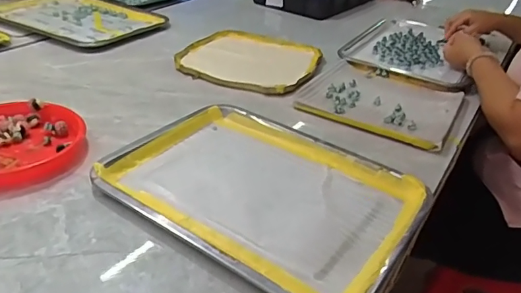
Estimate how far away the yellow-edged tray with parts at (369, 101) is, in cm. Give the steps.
Opposite edges: (310, 82), (451, 127)
Physical size ≈ 25.3 cm
Size in pixels = √((451 − 310)² + (127 − 82)²) = 148 px
Focal length ≈ 450 px
Distance = focal length × physical size / size in pixels = 450 × 25.3 / 148 = 76.9 cm
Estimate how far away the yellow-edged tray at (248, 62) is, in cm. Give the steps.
Opposite edges: (183, 48), (313, 75)
Physical size ≈ 26.2 cm
Size in pixels = √((313 − 183)² + (75 − 48)²) = 133 px
Distance = focal length × physical size / size in pixels = 450 × 26.2 / 133 = 88.6 cm
